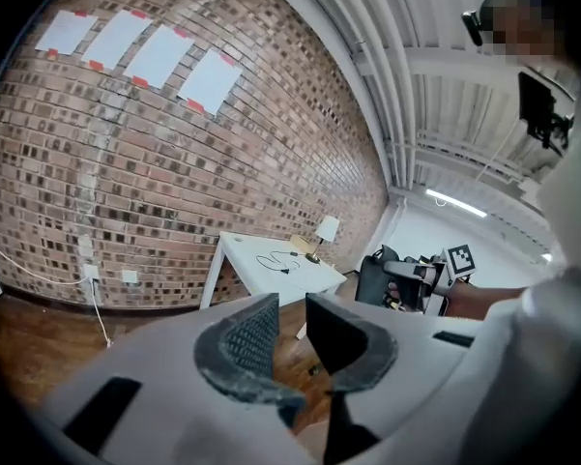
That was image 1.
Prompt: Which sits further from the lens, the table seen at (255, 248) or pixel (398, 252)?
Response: pixel (398, 252)

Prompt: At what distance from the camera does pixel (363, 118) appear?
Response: 132.2 centimeters

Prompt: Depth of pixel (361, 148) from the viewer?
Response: 154.1 centimeters

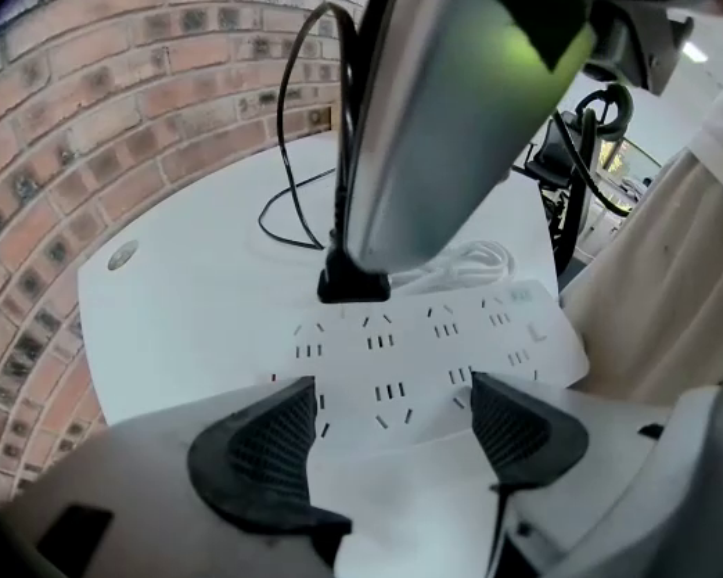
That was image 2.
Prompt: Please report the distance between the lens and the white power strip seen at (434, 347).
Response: 12.5 centimeters

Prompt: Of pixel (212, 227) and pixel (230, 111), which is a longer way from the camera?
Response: pixel (230, 111)

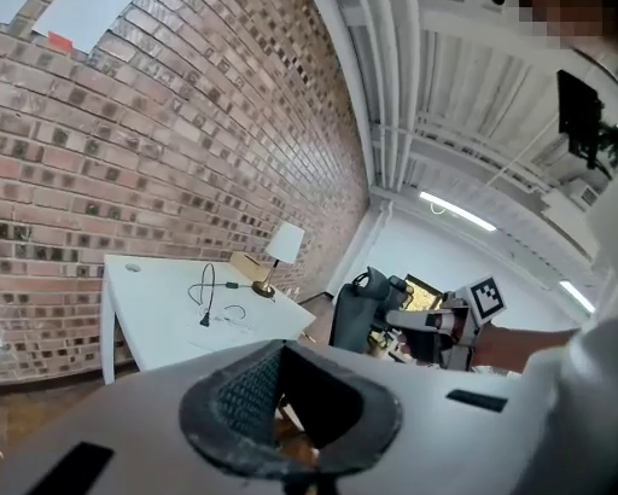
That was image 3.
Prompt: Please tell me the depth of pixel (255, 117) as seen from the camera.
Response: 74.9 centimeters

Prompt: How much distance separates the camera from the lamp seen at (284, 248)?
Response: 85.4 centimeters

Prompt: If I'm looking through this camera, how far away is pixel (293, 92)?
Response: 86.0 centimeters

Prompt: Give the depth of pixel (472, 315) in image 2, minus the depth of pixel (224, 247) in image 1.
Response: -67.7 centimeters

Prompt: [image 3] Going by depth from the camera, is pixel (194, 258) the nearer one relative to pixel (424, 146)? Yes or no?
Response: yes

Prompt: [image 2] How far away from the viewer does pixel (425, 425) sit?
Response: 9.3 centimeters

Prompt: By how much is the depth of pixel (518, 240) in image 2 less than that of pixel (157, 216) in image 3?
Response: 32.5 centimeters

